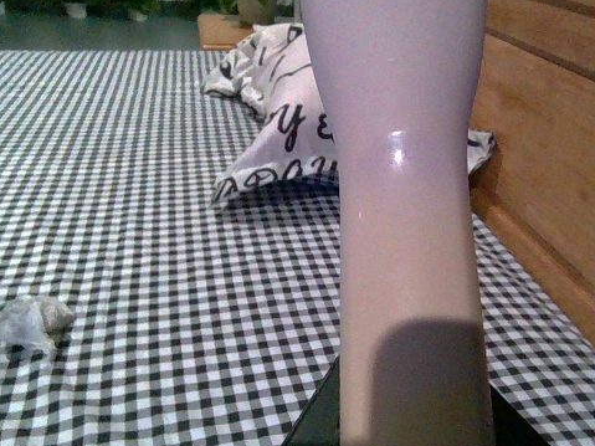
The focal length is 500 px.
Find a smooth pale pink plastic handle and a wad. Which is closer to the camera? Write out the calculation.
Smooth pale pink plastic handle: at (401, 205), depth ≈ 8.2 cm
Wad: at (32, 324), depth ≈ 45.7 cm
Comparison: 8.2 < 45.7
Answer: smooth pale pink plastic handle
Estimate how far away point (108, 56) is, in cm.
132.1
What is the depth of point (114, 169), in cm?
79.6
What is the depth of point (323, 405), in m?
0.081
